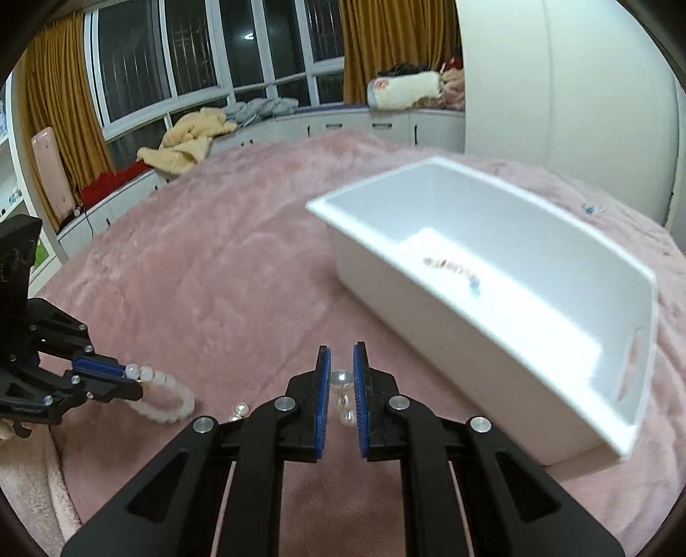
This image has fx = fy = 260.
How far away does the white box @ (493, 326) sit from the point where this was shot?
around 111 millimetres
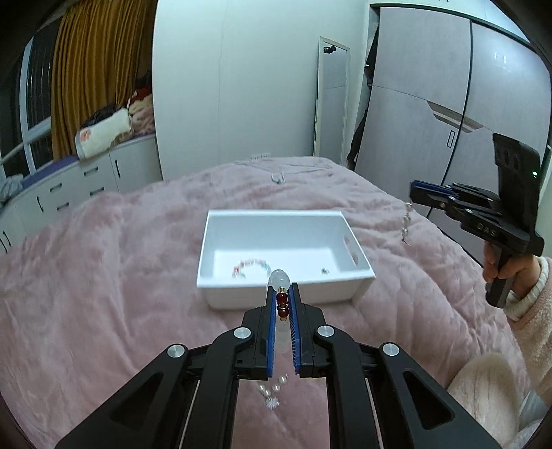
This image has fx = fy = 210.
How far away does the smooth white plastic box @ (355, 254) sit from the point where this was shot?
around 395 millimetres
